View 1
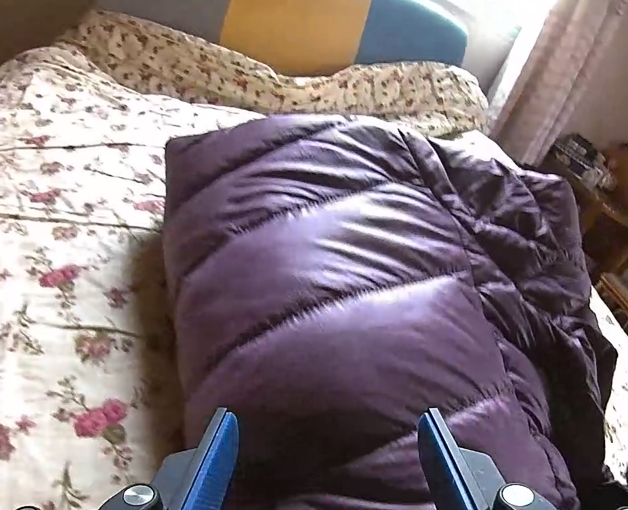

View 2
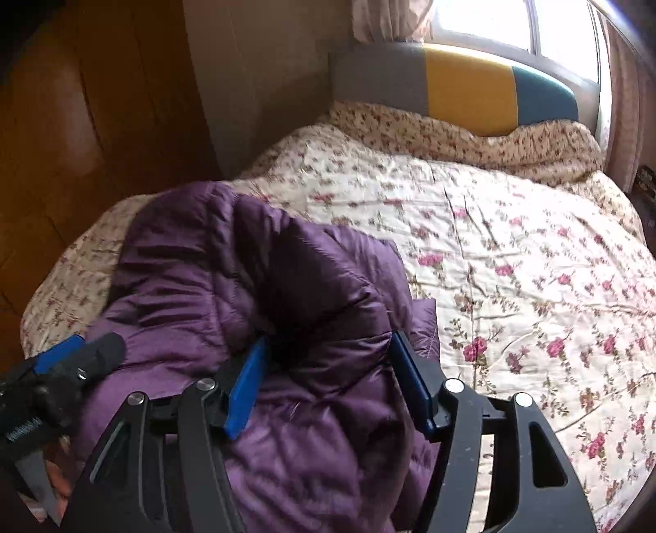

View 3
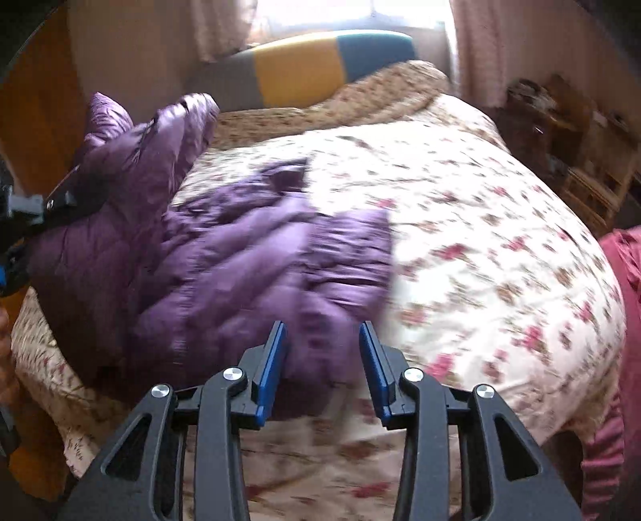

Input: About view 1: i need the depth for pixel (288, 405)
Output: 0.113 m
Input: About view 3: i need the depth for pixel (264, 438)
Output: 0.159 m
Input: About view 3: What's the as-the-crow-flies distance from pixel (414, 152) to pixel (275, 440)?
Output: 0.524 m
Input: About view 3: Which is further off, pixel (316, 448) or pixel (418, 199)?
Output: pixel (418, 199)
